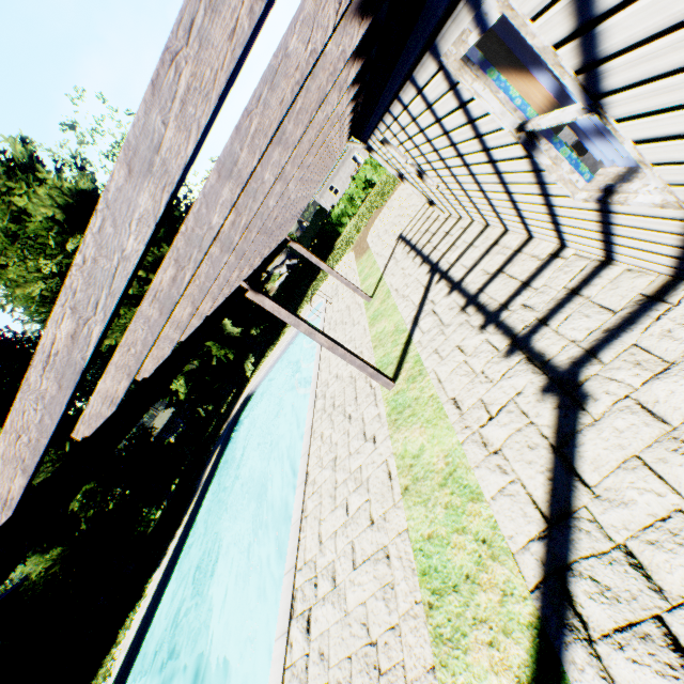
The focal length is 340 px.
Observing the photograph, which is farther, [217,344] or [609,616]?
[217,344]

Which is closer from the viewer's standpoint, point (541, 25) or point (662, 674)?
point (541, 25)

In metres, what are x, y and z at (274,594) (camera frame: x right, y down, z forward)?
(-2.11, 7.84, 10.61)

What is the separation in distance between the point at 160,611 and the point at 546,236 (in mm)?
16002

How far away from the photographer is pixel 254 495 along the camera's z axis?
55.0 feet

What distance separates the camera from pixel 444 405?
14.6 ft

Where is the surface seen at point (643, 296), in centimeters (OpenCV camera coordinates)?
(263, -40, 298)

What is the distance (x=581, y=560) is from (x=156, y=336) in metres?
3.11

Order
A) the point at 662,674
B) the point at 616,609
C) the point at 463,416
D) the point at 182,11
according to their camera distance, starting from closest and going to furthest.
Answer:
1. the point at 182,11
2. the point at 662,674
3. the point at 616,609
4. the point at 463,416

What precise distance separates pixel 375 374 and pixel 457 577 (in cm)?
325

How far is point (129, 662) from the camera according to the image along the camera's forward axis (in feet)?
34.8

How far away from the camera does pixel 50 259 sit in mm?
22469

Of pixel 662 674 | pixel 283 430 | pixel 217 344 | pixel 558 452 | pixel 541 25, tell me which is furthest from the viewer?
pixel 217 344

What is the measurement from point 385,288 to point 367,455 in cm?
559

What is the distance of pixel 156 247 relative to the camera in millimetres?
22469

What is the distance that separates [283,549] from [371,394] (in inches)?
327

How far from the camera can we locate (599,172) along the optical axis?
2.80 m

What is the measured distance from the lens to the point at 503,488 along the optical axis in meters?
3.06

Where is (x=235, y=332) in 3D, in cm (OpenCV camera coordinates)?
(-756, -65, 2431)

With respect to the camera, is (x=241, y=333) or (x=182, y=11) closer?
(x=182, y=11)

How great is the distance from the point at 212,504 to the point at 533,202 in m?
17.6

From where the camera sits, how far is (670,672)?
1714 mm

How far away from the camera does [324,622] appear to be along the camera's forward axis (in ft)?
13.2
